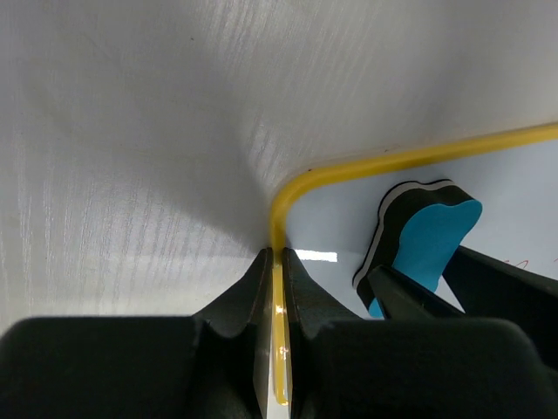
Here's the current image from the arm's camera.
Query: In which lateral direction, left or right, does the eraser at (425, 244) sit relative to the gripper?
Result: right
